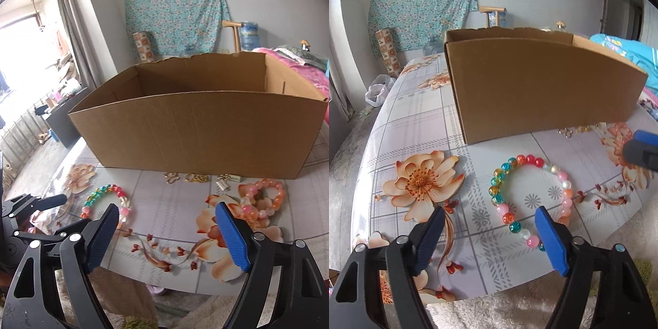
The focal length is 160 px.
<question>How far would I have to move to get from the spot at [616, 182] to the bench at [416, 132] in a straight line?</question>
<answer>26.3 centimetres</answer>
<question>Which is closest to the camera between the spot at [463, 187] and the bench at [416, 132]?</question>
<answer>The spot at [463, 187]</answer>
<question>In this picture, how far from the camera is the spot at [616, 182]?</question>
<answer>14.3 centimetres</answer>
